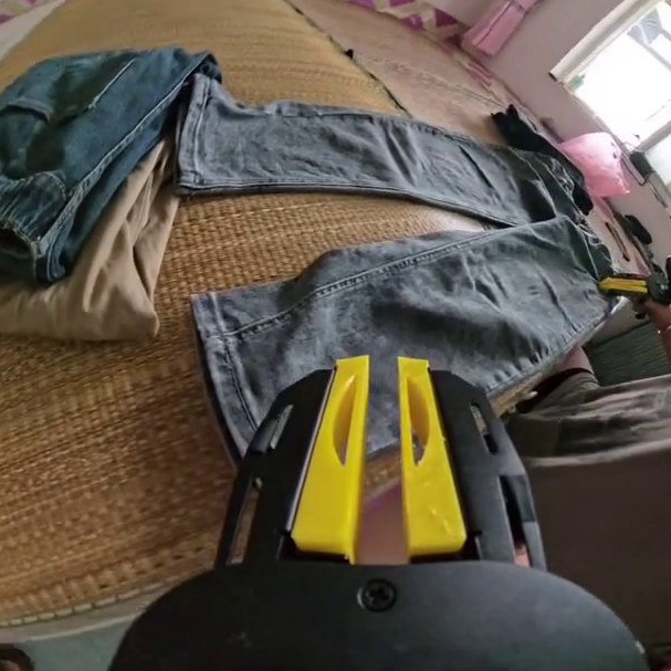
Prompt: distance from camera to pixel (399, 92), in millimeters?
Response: Estimated at 715 mm.

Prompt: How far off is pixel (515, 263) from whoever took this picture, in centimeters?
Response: Depth: 52.3 cm.

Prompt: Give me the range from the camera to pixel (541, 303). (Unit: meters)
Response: I'd say 0.509 m.

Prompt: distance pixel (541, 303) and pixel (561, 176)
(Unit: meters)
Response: Looks like 0.649 m.

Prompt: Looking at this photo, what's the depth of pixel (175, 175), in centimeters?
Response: Approximately 33.0 cm.

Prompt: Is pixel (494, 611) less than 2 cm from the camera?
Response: no

